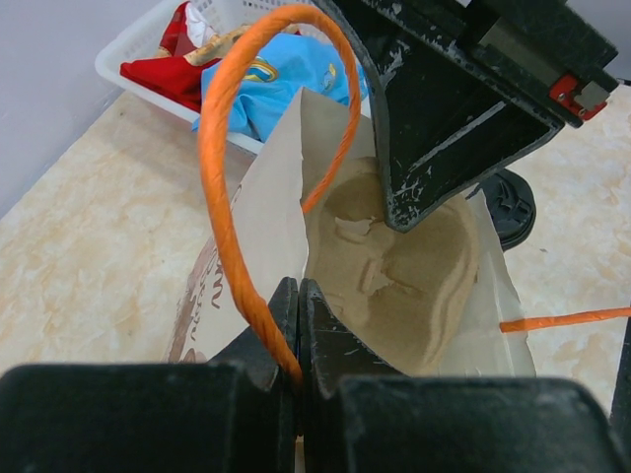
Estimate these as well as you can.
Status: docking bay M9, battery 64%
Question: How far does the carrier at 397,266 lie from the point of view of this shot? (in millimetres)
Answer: Approx. 222 millimeters.

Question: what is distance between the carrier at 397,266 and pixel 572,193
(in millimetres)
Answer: Approx. 366 millimeters.

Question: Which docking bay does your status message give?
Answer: The docking bay is M9.

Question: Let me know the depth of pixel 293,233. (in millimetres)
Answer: Approx. 157 millimeters.

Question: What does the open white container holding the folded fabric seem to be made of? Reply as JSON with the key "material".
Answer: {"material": "plastic"}

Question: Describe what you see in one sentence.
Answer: A paper bag with orange handles and a tan molded tray inside stands on a beige surface, with black gripper parts around it and a white basket of red and blue fabric behind.

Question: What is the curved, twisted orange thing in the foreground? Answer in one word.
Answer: Handle

